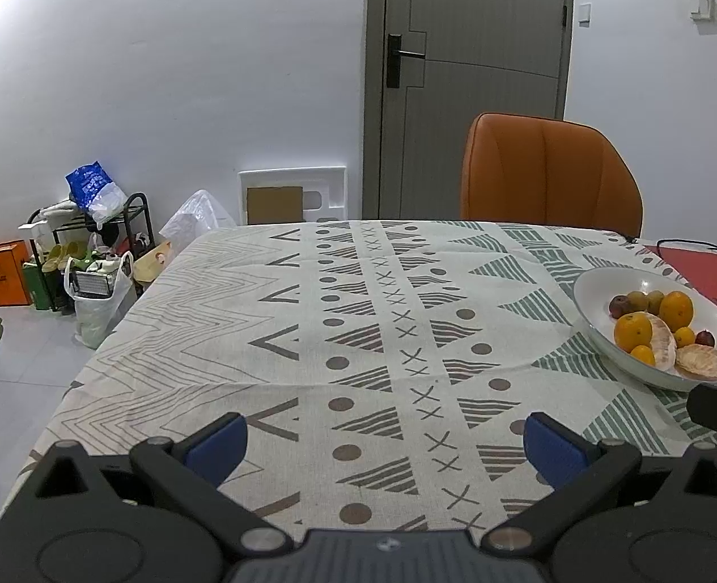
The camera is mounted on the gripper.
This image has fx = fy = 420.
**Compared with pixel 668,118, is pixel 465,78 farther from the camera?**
Yes

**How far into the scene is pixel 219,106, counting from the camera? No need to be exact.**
162 cm from the camera.

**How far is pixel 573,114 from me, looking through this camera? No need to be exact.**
It's 158 cm away.

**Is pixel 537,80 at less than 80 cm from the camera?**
No

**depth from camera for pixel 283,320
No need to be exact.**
I'd say 39 cm.

